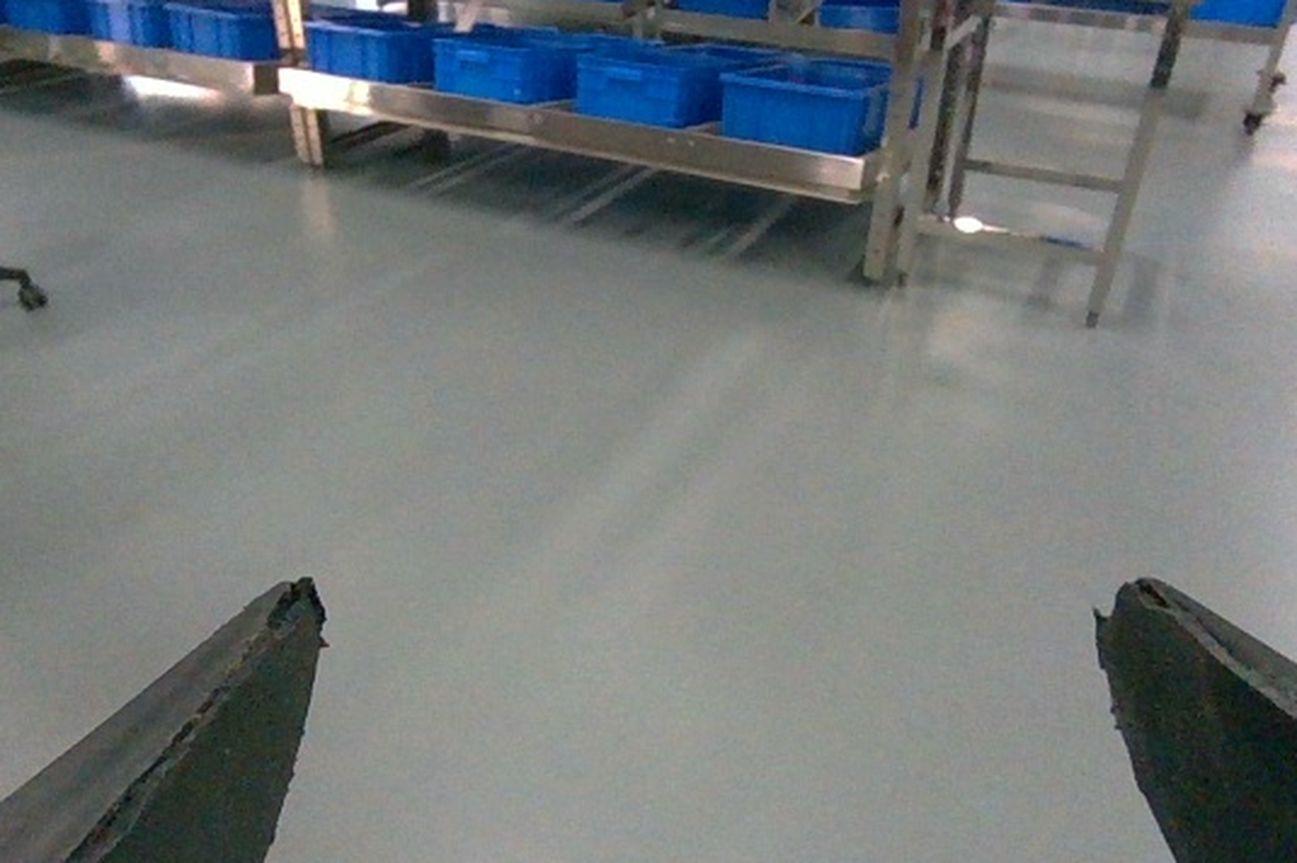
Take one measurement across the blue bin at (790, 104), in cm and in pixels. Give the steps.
Real span ≈ 38.7 cm
Endpoints: (727, 101), (886, 110)
Apparent span = √((886 − 727)² + (110 − 101)²) = 159 px
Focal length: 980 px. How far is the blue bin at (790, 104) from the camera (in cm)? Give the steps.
Distance = focal length × real span / apparent span = 980 × 38.7 / 159 = 238.5 cm
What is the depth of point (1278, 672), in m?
0.084
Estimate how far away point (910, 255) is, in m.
2.468
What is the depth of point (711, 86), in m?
2.600
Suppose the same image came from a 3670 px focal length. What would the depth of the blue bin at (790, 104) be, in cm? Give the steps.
Distance = focal length × real span / apparent span = 3670 × 38.7 / 159 = 893.3 cm
